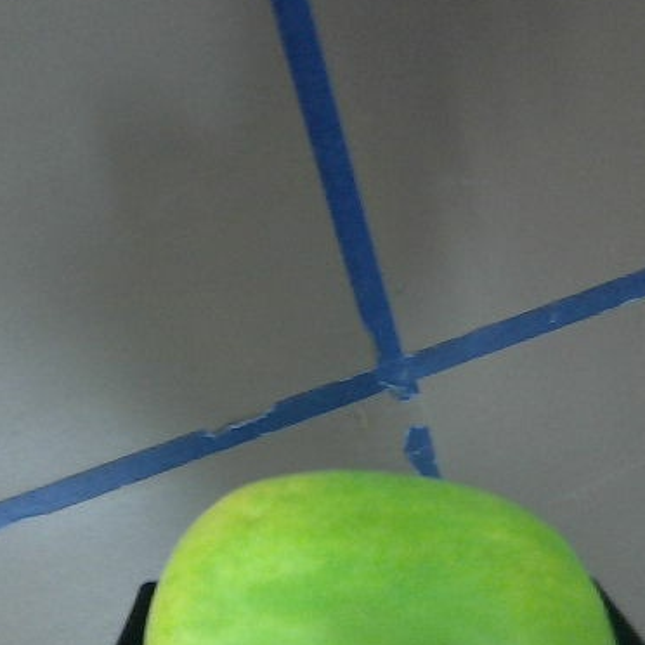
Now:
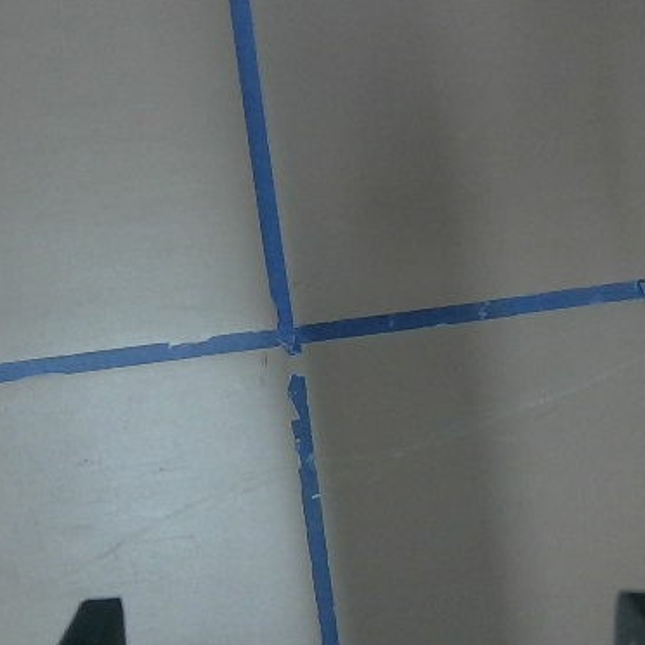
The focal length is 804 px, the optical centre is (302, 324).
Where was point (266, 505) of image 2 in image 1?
hidden
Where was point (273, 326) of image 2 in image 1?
[371, 365]
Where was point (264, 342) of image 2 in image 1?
[357, 391]
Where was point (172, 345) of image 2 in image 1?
[213, 431]
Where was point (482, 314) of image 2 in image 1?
out of view
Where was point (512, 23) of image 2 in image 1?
out of view
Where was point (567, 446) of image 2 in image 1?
out of view
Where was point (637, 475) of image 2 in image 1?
out of view
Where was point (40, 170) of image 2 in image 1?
out of view
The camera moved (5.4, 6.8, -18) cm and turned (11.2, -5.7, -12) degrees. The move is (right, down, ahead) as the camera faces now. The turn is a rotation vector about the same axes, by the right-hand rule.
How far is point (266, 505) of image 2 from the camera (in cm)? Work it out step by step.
Same point in image 1: hidden, so can't triangulate
Depth by eye: about 44.5 cm
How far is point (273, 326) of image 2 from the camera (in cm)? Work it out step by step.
Same point in image 1: (371, 365)
Lens distortion: small
Corrected for the turn = (371, 365) rotated by (-11.2, 5.7, 12) degrees = (428, 550)
Parallax in y = 550 - 326 = 224 px
Pixels from centre = 550 - 324 = 226 px
Depth = (focal length * move down - pixels from centre * move ahead) / parallax = (804 * 6.8 - 226 * (-18)) / 224 = (5467.2 - (-4068)) / 224 = 9535.2 / 224 = 42.6 cm
